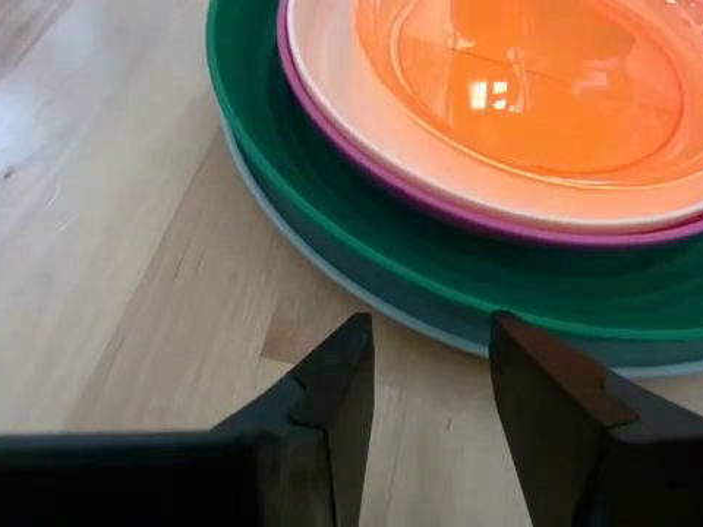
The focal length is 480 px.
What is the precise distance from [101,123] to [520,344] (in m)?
0.184

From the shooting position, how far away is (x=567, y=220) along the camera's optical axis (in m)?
0.124

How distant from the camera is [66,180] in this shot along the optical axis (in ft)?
0.592

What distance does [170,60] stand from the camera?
21.5 cm

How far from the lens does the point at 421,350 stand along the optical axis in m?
0.152

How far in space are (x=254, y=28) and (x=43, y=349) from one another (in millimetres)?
133

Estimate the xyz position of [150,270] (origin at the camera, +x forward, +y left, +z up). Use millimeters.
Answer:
(163, 67, -2)

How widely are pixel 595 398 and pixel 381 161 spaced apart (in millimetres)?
91

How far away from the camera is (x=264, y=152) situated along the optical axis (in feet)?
0.474

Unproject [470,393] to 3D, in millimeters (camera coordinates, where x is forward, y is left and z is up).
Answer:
(145, -37, -40)

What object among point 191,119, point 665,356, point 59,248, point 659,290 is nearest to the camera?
point 665,356

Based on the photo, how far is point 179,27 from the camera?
22.7cm

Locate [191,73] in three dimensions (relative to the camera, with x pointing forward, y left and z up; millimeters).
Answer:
(211, 69, 82)

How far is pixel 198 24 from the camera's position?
22.9 centimetres

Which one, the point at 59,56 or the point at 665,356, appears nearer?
the point at 665,356

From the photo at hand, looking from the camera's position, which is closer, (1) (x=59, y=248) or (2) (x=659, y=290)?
(2) (x=659, y=290)

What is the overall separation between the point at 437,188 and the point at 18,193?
14.9cm

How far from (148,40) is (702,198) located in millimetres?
228

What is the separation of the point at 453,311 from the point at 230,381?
0.229 ft

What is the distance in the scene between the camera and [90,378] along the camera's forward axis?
0.145 metres

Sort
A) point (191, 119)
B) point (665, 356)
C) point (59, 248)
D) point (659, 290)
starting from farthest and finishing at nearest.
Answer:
point (191, 119) > point (59, 248) > point (659, 290) > point (665, 356)

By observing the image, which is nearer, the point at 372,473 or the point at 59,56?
the point at 372,473

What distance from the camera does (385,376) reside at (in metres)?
0.147
